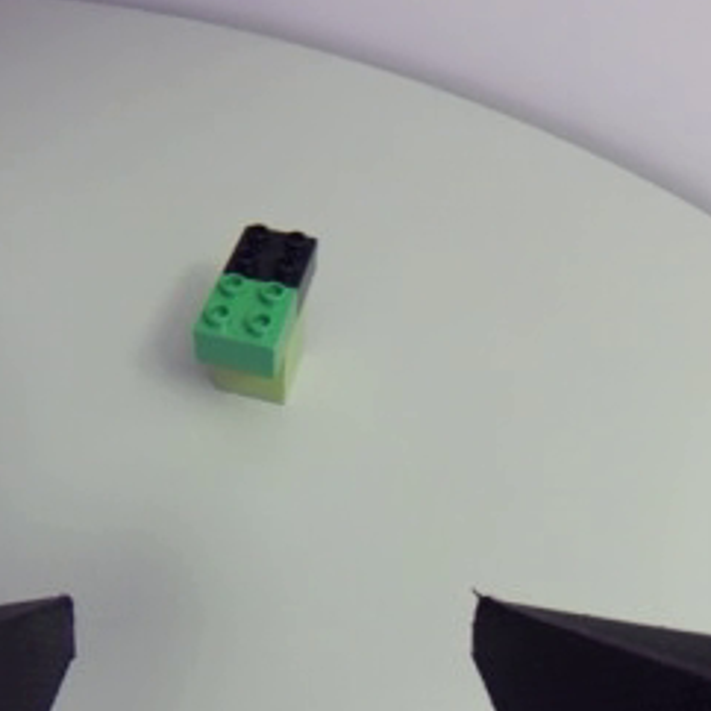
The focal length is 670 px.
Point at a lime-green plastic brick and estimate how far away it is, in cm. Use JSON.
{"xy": [239, 330], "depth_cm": 24.7}
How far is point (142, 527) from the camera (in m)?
0.262
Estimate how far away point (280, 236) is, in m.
0.271
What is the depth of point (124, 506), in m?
0.266
